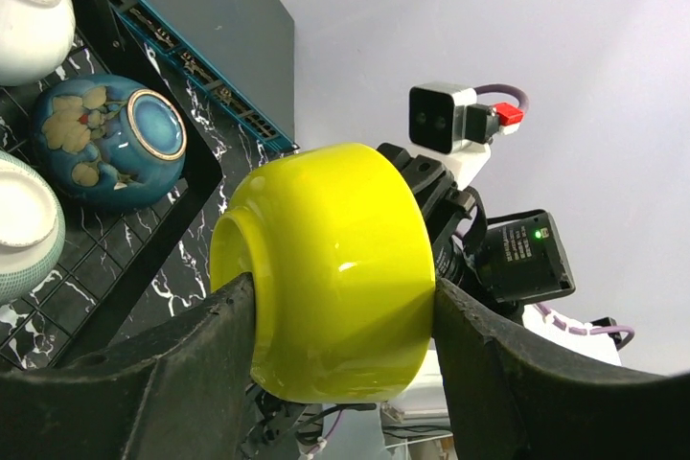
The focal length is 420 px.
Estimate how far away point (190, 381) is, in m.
0.085
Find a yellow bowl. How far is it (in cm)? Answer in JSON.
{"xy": [320, 227], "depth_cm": 13.1}
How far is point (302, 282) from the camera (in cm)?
12.9
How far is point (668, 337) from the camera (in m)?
0.692
